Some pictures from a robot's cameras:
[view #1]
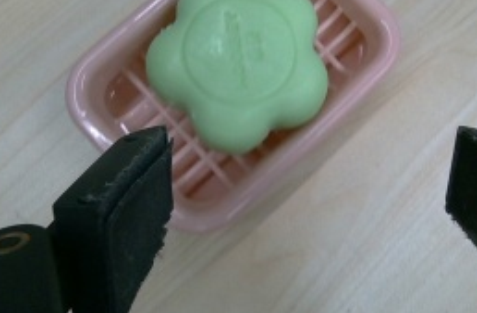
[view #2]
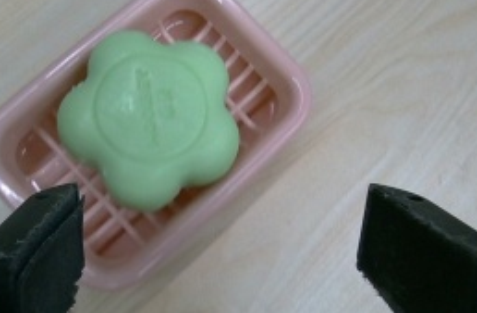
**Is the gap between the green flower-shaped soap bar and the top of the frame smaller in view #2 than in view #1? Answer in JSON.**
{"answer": "no"}

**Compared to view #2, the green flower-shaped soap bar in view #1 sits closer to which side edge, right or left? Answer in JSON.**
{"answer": "right"}

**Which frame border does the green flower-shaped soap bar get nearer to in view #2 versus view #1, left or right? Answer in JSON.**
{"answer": "left"}

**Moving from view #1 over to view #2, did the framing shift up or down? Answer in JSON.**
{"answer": "up"}

